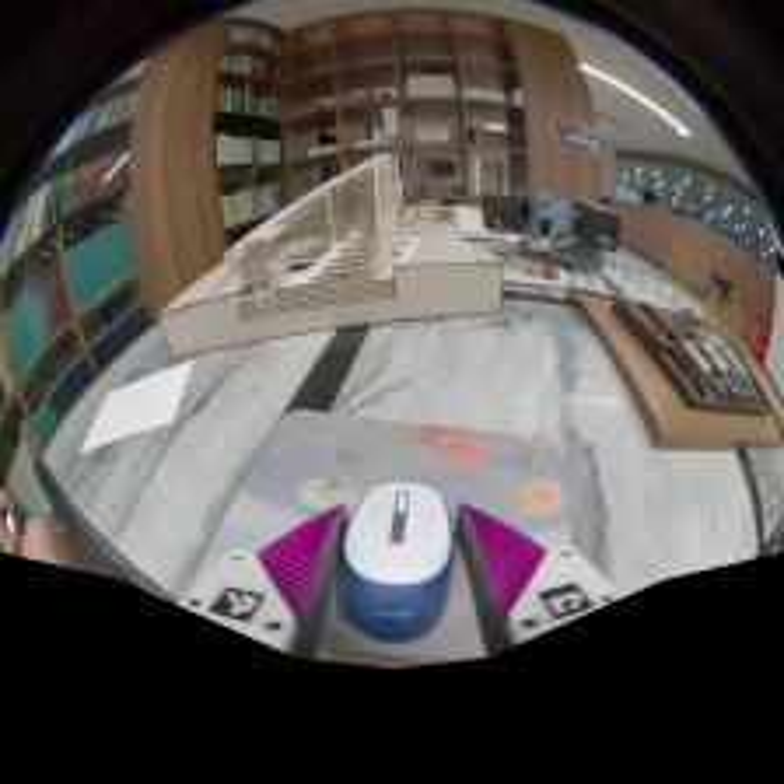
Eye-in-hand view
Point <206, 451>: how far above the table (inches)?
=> Its height is 0.0 inches.
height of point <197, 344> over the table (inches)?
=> It's 0.7 inches up.
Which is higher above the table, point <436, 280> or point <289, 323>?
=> It's point <436, 280>.
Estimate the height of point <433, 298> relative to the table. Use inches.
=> Its height is 1.3 inches.
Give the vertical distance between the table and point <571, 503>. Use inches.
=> Its height is 0.0 inches.
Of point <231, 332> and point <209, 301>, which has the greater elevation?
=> It's point <209, 301>.
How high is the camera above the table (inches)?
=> It's 7.8 inches up.
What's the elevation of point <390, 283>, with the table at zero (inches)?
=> It's 2.4 inches up.
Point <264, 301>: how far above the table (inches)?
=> Its height is 2.4 inches.
